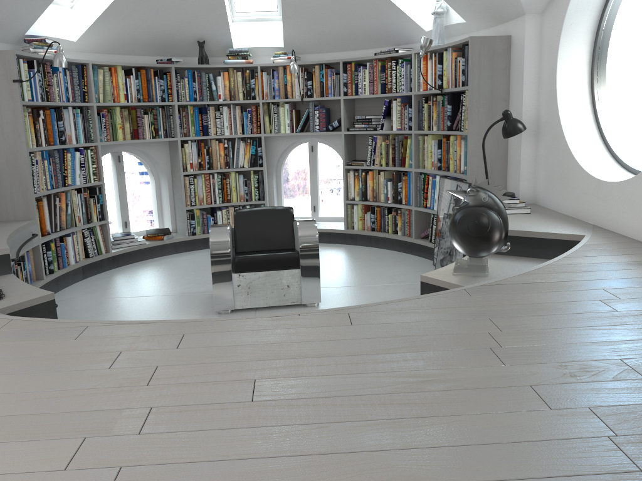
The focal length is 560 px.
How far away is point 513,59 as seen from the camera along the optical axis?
454 cm

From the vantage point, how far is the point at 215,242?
4143 millimetres

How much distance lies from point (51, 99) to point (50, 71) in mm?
249

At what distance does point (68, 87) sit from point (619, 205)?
4640 millimetres

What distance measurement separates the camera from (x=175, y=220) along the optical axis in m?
6.50

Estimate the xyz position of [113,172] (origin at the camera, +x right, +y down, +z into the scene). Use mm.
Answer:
(-5256, -1303, 14098)

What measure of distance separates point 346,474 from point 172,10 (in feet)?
17.6

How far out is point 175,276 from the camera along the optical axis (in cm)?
531

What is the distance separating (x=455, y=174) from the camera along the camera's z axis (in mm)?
5008

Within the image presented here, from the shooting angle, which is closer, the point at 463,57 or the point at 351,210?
the point at 463,57

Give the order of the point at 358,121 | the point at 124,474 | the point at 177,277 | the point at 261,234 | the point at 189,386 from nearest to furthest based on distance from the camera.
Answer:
the point at 124,474
the point at 189,386
the point at 261,234
the point at 177,277
the point at 358,121

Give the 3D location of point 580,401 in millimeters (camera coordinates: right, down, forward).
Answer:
(687, 469, 1469)

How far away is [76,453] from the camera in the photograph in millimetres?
1314

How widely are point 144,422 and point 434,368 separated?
841 millimetres

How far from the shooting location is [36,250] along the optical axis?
184 inches

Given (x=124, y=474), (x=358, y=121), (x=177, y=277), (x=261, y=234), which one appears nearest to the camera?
(x=124, y=474)

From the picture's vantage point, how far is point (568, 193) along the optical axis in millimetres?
3985

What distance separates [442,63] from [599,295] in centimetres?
336

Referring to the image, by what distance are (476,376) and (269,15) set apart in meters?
5.50

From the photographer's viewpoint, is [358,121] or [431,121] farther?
[358,121]

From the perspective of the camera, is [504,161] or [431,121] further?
[431,121]

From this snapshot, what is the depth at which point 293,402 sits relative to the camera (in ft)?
4.97

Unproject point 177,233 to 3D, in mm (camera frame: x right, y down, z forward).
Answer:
(-1670, 117, 6450)
